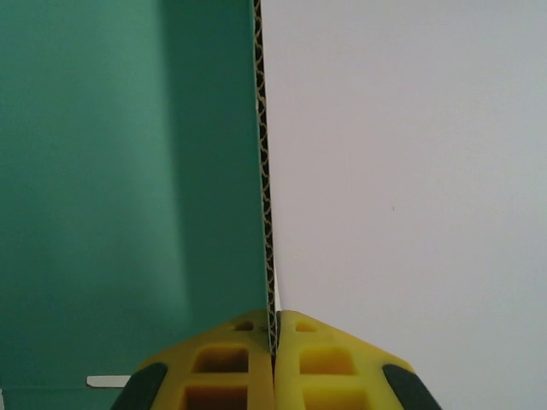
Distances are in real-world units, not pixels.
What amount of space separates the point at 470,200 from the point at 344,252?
17.4 cm

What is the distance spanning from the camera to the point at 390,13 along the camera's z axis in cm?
40.3

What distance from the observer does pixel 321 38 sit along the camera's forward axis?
430 mm

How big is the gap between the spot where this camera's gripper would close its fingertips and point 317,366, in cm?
2.2

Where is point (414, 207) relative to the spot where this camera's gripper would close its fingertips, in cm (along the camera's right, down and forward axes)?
(17.9, -3.1, 33.9)

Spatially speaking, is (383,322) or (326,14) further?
(383,322)

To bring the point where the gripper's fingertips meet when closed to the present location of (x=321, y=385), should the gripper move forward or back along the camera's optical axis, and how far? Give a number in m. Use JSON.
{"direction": "back", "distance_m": 0.035}

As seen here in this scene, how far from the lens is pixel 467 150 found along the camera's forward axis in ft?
1.324

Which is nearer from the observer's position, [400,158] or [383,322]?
[400,158]

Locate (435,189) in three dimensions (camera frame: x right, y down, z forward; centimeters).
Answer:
(20.3, -2.0, 42.1)

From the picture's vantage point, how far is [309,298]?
504mm

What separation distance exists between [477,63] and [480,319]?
1.066 feet

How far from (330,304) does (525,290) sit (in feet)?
0.823

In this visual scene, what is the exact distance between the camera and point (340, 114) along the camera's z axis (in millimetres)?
439

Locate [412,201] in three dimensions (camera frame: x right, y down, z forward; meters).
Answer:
(0.178, -0.004, 0.432)

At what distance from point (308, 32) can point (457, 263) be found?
35.9cm

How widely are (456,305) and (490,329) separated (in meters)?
0.053

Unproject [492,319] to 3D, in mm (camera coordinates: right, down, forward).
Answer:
(287, 151, 436)

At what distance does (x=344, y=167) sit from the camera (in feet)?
1.476

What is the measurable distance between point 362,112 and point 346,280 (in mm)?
235

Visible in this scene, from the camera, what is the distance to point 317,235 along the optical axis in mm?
480

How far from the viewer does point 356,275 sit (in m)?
0.475

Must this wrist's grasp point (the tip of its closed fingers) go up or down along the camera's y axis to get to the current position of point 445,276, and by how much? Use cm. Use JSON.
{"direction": "down", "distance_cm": 6.0}

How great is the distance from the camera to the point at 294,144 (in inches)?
18.31
